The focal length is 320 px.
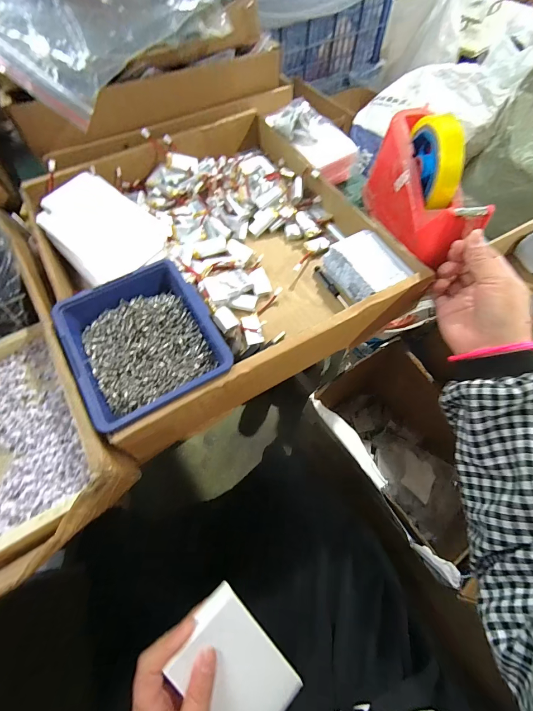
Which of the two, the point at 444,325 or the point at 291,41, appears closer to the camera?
the point at 444,325

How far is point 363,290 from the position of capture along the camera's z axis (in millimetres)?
354

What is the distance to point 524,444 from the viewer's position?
242 millimetres

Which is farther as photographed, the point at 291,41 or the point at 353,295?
the point at 291,41

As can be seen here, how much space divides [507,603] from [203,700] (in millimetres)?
237

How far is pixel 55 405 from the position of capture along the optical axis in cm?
30.9

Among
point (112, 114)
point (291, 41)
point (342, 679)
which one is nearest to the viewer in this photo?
point (342, 679)

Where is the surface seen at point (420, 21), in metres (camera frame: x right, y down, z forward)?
(0.588, -1.270, 1.233)

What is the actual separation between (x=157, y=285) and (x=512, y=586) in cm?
39.9

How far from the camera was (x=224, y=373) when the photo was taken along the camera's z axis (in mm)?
282

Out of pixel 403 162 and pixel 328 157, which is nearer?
pixel 403 162

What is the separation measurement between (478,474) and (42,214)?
52.1 cm

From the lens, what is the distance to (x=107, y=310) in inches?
12.65

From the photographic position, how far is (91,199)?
387 mm

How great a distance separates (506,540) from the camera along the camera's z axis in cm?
24.1

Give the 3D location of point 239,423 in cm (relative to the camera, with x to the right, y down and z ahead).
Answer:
(-8.9, 22.9, 108.2)

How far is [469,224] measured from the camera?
29.5 cm

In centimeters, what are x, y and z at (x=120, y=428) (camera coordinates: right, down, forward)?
(-11.6, 5.8, 25.9)

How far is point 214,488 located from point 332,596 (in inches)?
26.13

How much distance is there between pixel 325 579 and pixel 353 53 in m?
1.738

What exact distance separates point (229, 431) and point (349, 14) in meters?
1.532

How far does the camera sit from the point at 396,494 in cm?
84.4

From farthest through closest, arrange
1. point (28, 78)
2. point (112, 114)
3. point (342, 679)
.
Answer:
point (112, 114)
point (28, 78)
point (342, 679)
